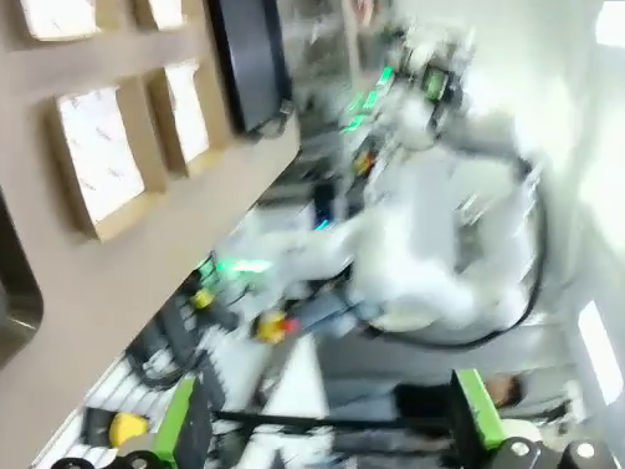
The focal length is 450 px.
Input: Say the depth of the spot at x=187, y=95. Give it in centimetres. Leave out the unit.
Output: 57.0
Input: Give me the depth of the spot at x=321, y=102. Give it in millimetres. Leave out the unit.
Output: 2584
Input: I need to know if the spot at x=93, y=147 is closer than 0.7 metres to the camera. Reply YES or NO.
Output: YES
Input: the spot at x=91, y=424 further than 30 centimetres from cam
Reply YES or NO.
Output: YES
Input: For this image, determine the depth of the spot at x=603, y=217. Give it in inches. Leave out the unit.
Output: 130.8
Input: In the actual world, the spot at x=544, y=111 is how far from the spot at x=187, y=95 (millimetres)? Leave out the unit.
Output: 4547
